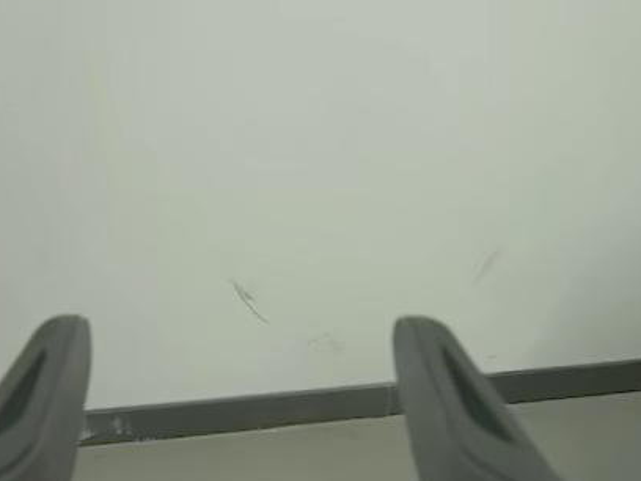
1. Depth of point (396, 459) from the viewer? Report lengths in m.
Depth: 0.866 m.
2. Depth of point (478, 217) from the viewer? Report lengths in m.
Depth: 0.842 m.
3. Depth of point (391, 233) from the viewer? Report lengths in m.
Depth: 0.835 m.
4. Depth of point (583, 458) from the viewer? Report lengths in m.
Depth: 0.870 m.
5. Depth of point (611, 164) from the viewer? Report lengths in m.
Depth: 0.836 m.
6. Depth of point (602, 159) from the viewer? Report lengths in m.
Depth: 0.833 m.
